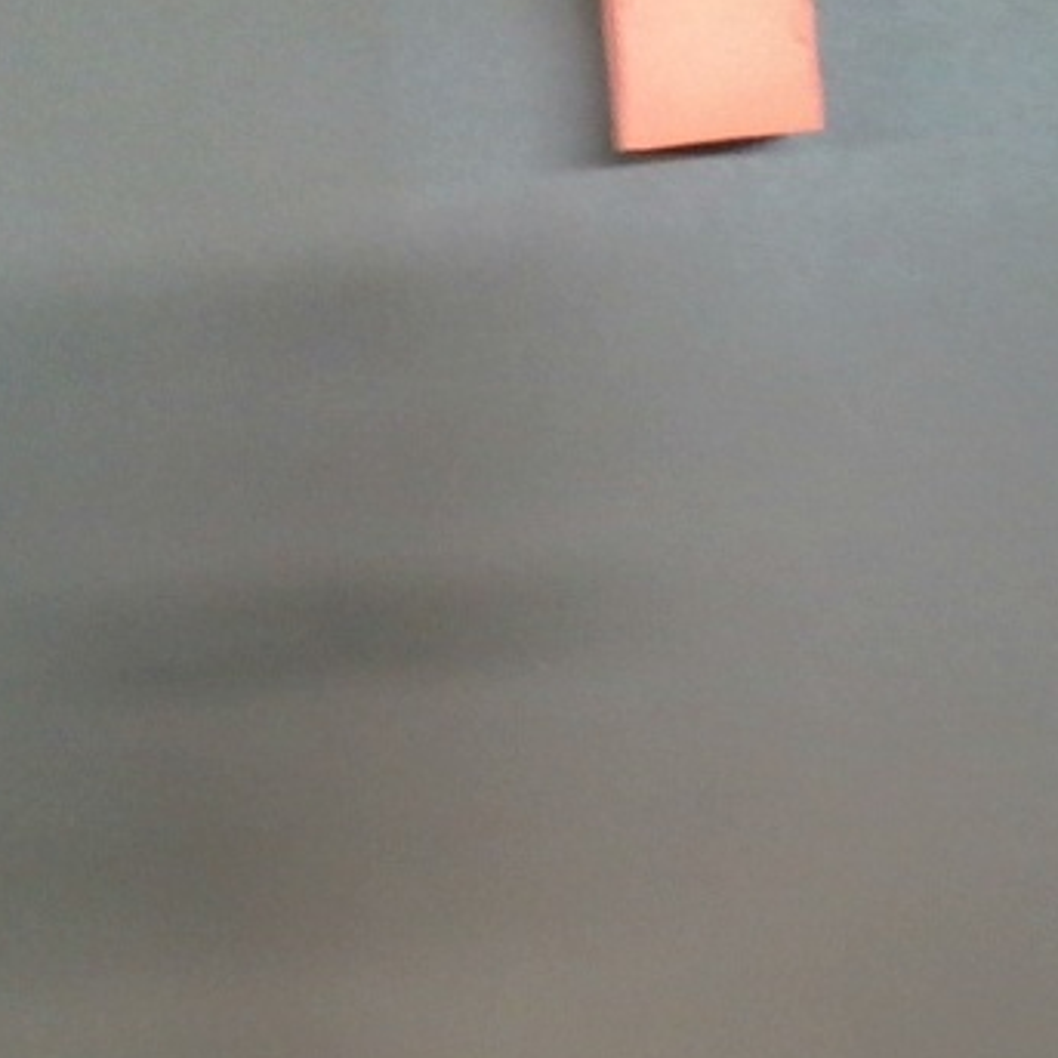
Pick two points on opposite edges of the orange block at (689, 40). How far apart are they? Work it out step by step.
Actual size ≈ 6.1 cm
Edges: (607, 46), (816, 32)
Size in pixels = √((816 - 607)² + (46 - 32)²) = 209 px
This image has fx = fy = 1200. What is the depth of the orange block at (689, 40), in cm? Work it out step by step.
Depth = focal length · actual size / size in pixels = 1200 · 6.1 / 209 = 35.0 cm
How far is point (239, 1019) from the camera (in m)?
0.55
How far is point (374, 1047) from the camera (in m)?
0.55
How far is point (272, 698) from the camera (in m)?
0.48
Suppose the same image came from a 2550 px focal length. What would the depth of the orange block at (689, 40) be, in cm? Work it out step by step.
Depth = focal length · actual size / size in pixels = 2550 · 6.1 / 209 = 74.4 cm
